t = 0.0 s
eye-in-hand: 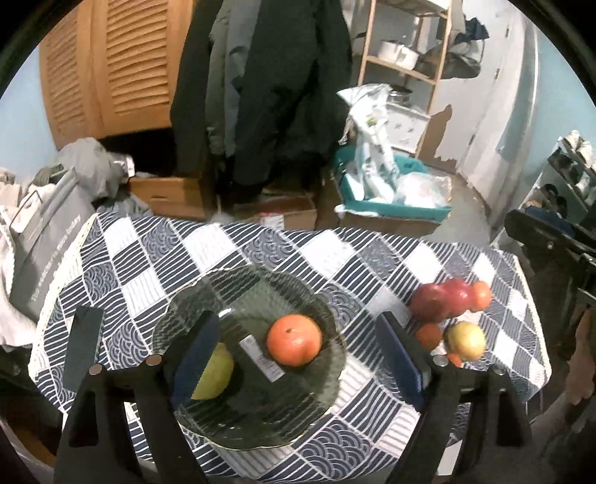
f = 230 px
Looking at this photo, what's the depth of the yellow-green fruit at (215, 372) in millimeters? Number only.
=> 198
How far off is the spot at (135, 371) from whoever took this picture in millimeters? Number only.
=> 61
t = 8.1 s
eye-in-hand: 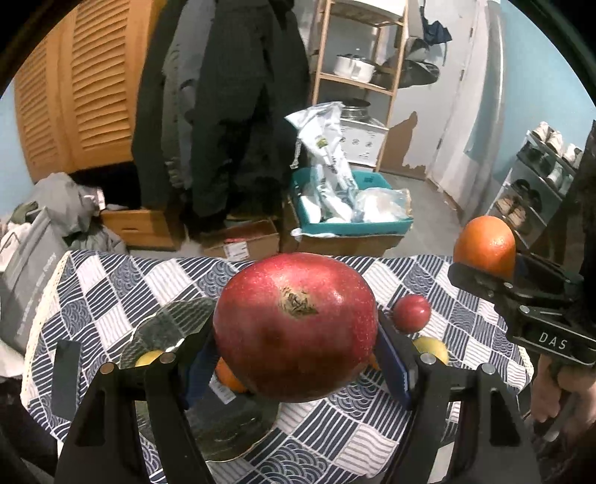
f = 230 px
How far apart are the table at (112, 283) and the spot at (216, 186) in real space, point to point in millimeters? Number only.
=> 348
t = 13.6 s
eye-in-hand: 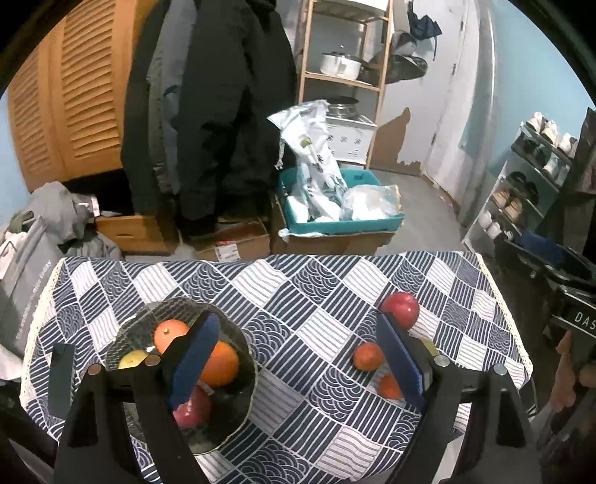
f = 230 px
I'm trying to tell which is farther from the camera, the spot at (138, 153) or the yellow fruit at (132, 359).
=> spot at (138, 153)
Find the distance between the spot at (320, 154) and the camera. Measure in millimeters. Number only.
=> 651
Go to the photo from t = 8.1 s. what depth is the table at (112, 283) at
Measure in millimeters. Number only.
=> 342
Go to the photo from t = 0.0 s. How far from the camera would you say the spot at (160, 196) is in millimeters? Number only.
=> 761
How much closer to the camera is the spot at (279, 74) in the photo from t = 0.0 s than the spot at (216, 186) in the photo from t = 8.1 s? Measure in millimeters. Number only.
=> 163
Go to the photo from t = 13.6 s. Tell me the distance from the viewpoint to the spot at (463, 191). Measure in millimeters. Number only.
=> 1392
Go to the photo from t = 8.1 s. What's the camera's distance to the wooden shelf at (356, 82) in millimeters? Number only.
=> 606
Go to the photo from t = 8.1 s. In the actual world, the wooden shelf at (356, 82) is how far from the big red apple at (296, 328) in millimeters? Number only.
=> 830
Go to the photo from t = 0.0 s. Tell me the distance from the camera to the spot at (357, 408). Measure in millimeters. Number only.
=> 231
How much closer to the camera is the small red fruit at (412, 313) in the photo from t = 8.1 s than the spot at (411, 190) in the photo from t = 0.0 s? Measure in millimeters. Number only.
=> 246
